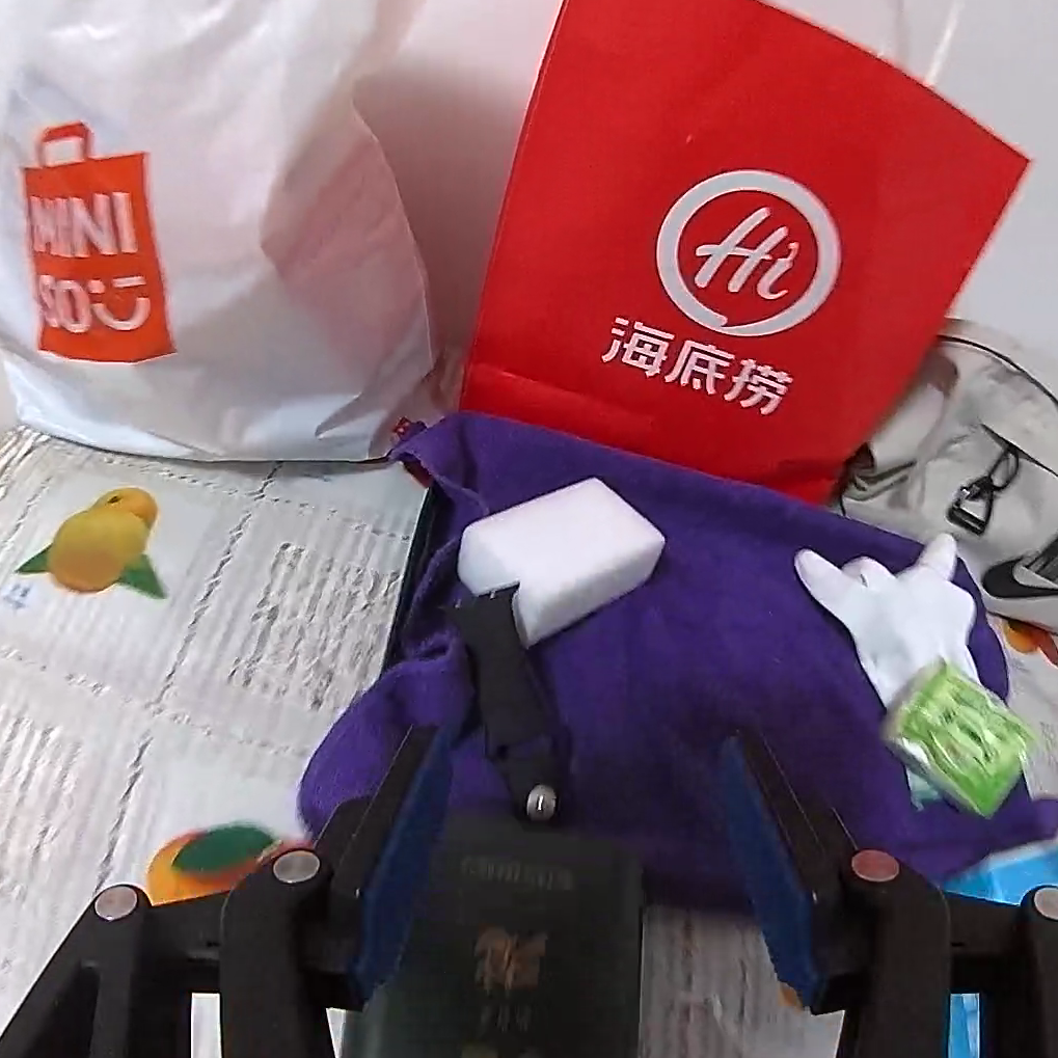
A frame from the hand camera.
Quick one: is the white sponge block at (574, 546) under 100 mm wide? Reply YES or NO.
YES
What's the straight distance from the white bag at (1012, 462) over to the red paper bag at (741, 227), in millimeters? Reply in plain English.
The direct distance between the white bag at (1012, 462) and the red paper bag at (741, 227) works out to 241 mm.
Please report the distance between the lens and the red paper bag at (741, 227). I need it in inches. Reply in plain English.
The camera is separated from the red paper bag at (741, 227) by 9.8 in.
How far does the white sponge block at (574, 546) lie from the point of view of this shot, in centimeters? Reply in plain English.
The camera is separated from the white sponge block at (574, 546) by 27.0 cm.
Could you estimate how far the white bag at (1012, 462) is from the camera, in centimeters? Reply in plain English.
From the lens, the white bag at (1012, 462) is about 34.2 cm away.
